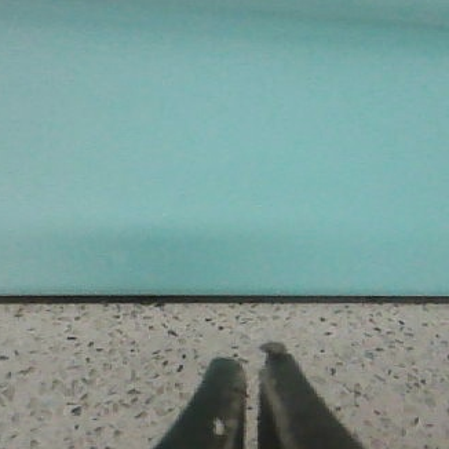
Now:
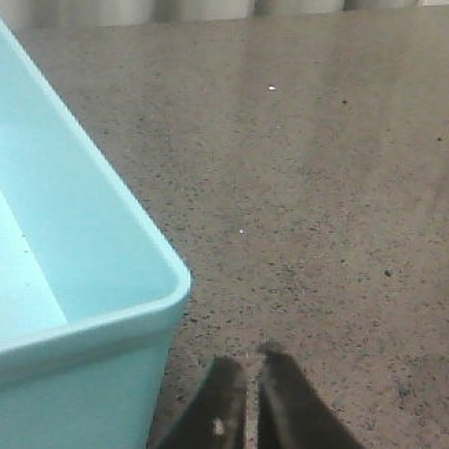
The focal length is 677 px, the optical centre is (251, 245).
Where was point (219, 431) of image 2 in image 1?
on the gripper
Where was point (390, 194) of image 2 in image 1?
out of view
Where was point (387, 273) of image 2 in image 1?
out of view
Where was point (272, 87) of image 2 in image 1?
out of view
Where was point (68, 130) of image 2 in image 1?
out of view
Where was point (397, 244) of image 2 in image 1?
out of view
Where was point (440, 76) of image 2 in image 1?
out of view
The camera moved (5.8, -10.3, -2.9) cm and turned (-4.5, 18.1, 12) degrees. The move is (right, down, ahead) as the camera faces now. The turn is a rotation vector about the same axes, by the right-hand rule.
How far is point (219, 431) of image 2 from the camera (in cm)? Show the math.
Same point in image 1: it moves with the camera, so can't triangulate
Estimated depth ≈ 8.4 cm
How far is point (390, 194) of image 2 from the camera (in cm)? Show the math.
Same point in image 1: out of view, so can't triangulate
Estimated depth ≈ 47.6 cm
